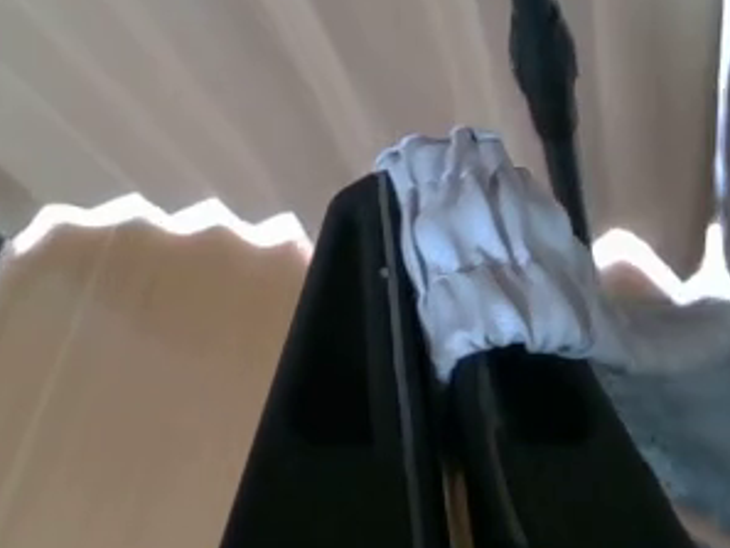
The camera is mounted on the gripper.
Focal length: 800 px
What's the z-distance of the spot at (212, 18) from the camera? It's about 90.7 centimeters away.
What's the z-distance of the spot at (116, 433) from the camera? It's about 136.6 centimeters away.
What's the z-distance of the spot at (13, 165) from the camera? It's about 147.9 centimeters away.
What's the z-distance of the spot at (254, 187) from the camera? It's about 126.3 centimeters away.
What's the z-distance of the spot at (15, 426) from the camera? It's about 144.5 centimeters away.
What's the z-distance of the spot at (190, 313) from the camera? It's about 141.9 centimeters away.
